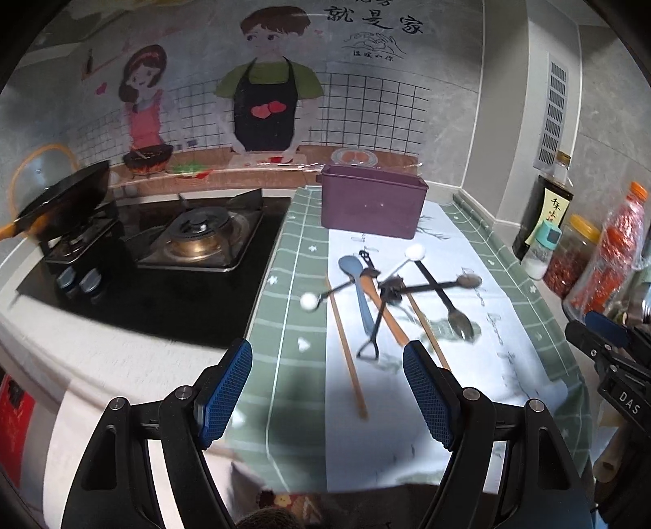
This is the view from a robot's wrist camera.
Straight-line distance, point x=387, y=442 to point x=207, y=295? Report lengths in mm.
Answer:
Roughly 274 mm in a straight line.
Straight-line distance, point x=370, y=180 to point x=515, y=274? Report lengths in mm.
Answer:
Roughly 327 mm in a straight line.
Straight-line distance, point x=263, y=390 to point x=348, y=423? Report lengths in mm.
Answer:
Roughly 85 mm in a straight line.
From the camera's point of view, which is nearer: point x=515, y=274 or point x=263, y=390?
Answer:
It's point x=263, y=390.
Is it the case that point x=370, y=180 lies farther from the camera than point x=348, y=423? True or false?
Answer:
True.
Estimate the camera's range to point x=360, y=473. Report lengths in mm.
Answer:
Looks like 158 mm.
